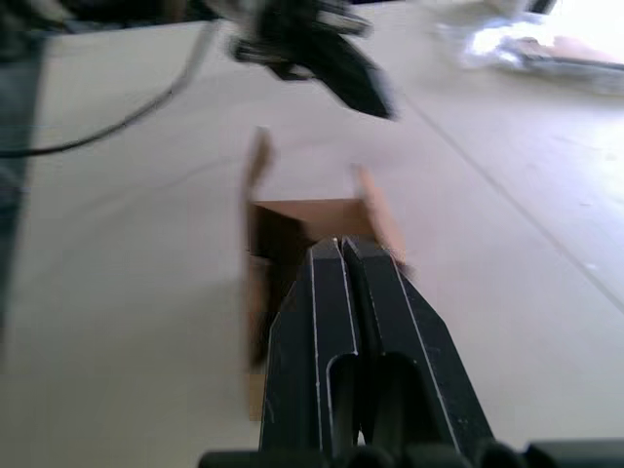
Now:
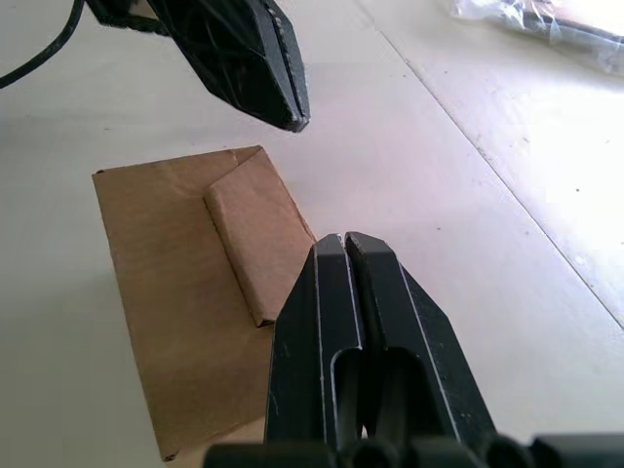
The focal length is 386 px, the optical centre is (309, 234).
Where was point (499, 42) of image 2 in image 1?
[502, 83]
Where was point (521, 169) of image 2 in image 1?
[530, 192]
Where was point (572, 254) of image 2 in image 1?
[582, 261]
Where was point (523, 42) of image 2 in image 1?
[524, 80]
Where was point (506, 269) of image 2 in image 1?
[521, 278]
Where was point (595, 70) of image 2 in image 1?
[595, 95]
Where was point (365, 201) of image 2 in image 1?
[394, 234]
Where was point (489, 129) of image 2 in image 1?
[499, 161]
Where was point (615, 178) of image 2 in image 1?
[621, 190]
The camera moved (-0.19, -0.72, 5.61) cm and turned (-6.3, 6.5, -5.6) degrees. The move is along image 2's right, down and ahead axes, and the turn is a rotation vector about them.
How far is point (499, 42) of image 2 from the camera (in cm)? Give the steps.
In image 1: (502, 83)
Lens distortion: small
With the camera's turn undone = (502, 83) rotated by (6.3, -6.5, 5.6) degrees = (473, 59)
Parallax in x = 473 − 499 = -26 px
Pixels from centre = 473 − 309 = 164 px
Depth = (focal length × move right − pixels from centre × move ahead) ÷ parallax = (386 × (-0.19) − 164 × 5.61) ÷ (-26) = (-73.34 − 920.04) ÷ (-26) = -993.38 ÷ (-26) = 38.2 cm
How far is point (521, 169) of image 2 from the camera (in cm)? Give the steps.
In image 1: (530, 192)
Lens distortion: small
With the camera's turn undone = (530, 192) rotated by (6.3, -6.5, 5.6) degrees = (483, 171)
Parallax in x = 483 − 521 = -38 px
Pixels from centre = 483 − 309 = 174 px
Depth = (focal length × move right − pixels from centre × move ahead) ÷ parallax = (386 × (-0.19) − 174 × 5.61) ÷ (-38) = (-73.34 − 976.14) ÷ (-38) = -1049.48 ÷ (-38) = 27.6 cm
